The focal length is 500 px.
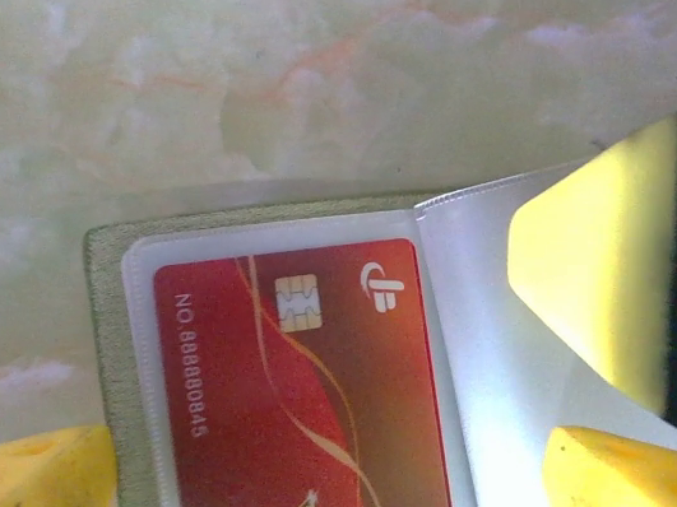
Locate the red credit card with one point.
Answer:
(298, 404)

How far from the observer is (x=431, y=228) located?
119 millimetres

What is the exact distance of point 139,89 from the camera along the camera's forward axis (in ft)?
0.383

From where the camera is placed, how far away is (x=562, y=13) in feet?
0.441

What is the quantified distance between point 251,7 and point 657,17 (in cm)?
10.8

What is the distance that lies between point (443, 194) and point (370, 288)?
0.099 feet

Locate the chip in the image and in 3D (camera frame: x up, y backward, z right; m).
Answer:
[298,303], at (-0.011, -0.111, -0.009)

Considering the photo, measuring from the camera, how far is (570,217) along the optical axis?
0.074 metres

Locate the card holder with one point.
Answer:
(106, 342)

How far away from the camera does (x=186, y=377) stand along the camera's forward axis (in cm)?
10.6

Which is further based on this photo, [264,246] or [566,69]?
[566,69]

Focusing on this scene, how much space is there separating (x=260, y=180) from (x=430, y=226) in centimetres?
4.2

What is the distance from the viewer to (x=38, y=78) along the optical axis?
114 millimetres

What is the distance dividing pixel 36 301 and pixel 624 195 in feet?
0.376

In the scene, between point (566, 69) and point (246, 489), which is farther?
point (566, 69)

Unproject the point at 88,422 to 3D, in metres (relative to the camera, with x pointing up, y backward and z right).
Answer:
(-0.038, -0.109, -0.056)

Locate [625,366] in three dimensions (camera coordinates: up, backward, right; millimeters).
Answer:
(-15, -65, 37)

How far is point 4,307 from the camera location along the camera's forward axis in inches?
4.27

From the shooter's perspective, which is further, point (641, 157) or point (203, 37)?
point (203, 37)

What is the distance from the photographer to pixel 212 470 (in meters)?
0.105
